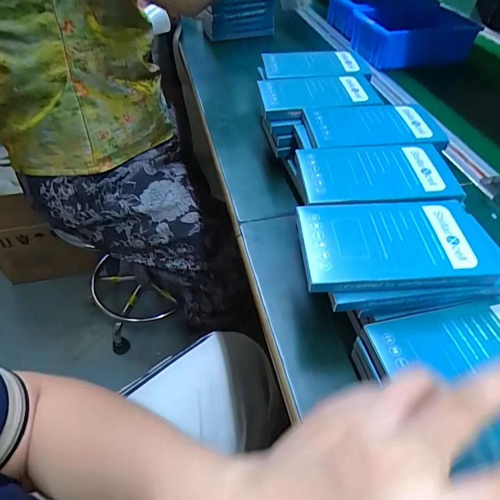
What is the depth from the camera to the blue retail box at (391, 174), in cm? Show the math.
Edges: (300, 176), (452, 172)
Real size parallel to the image plane ≈ 13.7 cm
Apparent size = √((452 - 300)² + (176 - 172)²) = 152 px
Focal length ≈ 370 px
Distance = focal length × real size / apparent size = 370 × 13.7 / 152 = 33.3 cm
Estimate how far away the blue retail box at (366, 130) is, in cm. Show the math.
Edges: (303, 124), (440, 127)
Real size parallel to the image plane ≈ 14.6 cm
Apparent size = √((440 - 303)² + (127 - 124)²) = 137 px
Distance = focal length × real size / apparent size = 370 × 14.6 / 137 = 39.4 cm
